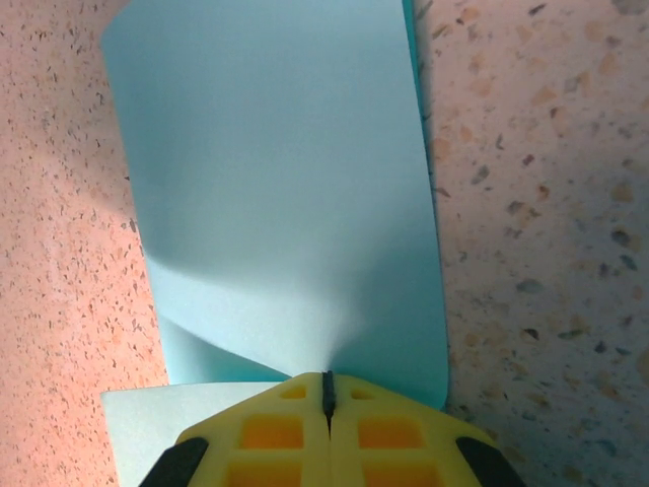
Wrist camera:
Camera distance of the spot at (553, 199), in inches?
2.5 inches

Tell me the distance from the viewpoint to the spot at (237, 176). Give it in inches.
4.0 inches

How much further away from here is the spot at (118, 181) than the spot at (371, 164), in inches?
2.3 inches

